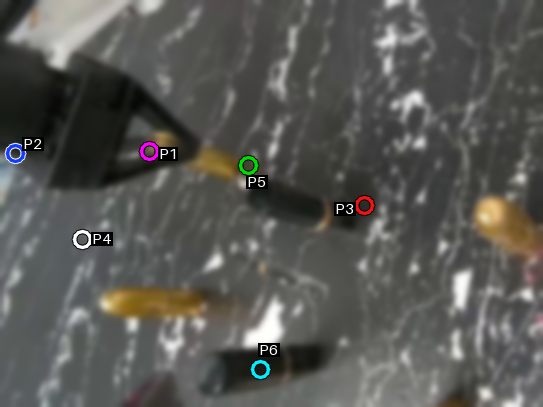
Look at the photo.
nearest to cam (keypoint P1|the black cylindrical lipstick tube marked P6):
The black cylindrical lipstick tube marked P6
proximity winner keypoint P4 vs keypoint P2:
Keypoint P2
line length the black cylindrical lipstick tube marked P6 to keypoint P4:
0.314 meters
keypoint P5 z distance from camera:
0.384 meters
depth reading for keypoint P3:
0.301 meters
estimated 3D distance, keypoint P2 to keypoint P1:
0.068 meters
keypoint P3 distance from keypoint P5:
0.118 meters
